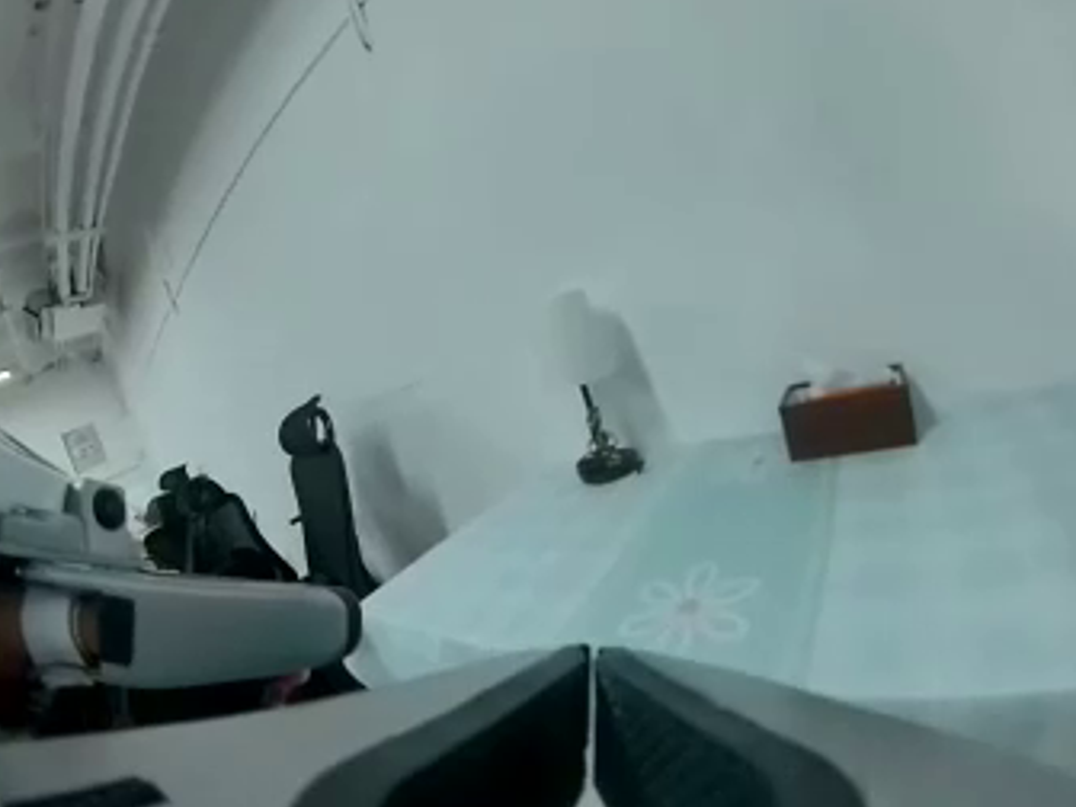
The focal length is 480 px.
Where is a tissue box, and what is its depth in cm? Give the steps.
Position in the image: (850, 417)
Edge pixels: (783, 424), (913, 402)
Span in the image = √((913 - 783)² + (424 - 402)²) = 132 px
Real span ≈ 19.8 cm
Distance = focal length × real span / span in the image = 480 × 19.8 / 132 = 72.0 cm
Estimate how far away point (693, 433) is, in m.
0.99
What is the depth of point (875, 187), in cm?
68.4
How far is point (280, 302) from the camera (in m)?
1.65
